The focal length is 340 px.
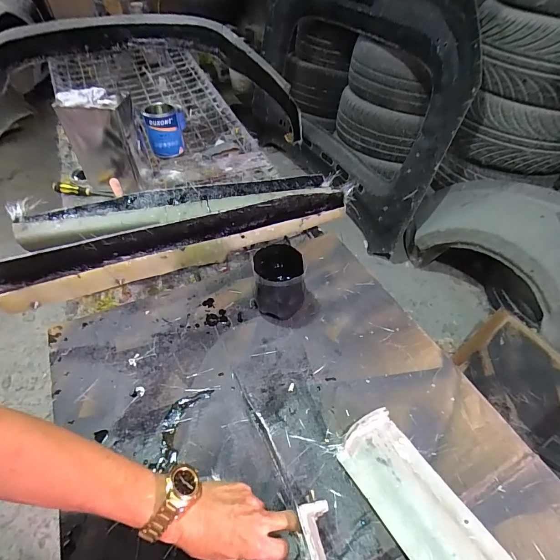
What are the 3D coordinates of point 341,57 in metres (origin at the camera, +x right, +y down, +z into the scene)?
(0.393, -1.418, 2.172)

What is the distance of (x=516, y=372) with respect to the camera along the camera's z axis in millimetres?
1177

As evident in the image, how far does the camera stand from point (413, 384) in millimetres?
597

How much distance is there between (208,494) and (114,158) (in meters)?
0.946

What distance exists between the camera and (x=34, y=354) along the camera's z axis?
1.448 meters

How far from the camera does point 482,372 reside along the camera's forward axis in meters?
1.263

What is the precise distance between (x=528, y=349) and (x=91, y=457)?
4.320 ft

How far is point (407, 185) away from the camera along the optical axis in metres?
1.558

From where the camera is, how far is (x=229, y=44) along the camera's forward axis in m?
1.653

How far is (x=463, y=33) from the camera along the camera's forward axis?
1265mm

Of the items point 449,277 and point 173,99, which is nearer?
point 173,99

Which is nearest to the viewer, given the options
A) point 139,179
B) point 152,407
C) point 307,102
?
point 152,407

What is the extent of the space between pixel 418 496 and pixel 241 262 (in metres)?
0.588

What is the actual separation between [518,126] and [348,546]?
152.3 centimetres

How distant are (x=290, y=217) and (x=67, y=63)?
1.397 metres

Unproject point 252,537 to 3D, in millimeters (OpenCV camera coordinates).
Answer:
(-28, 264, 349)

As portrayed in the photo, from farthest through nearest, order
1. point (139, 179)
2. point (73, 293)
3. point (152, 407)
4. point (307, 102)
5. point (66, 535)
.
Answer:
point (307, 102) → point (139, 179) → point (73, 293) → point (152, 407) → point (66, 535)

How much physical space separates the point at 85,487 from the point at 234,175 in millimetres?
893

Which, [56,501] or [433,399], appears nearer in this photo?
[56,501]

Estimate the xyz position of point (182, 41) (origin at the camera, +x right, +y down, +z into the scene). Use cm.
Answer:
(-47.9, -117.8, 168.3)

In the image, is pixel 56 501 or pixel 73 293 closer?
pixel 56 501

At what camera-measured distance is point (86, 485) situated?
324mm

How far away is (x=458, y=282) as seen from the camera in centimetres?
166.6
